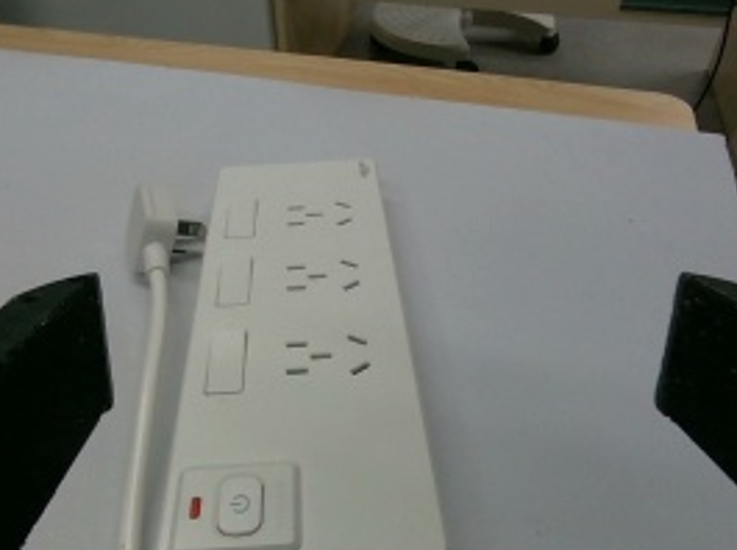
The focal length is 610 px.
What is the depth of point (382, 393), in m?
0.212
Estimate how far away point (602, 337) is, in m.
0.259
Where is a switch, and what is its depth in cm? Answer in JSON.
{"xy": [240, 490], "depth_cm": 18.4}
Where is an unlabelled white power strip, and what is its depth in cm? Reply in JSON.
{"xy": [301, 501], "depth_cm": 18.4}
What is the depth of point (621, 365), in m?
0.248
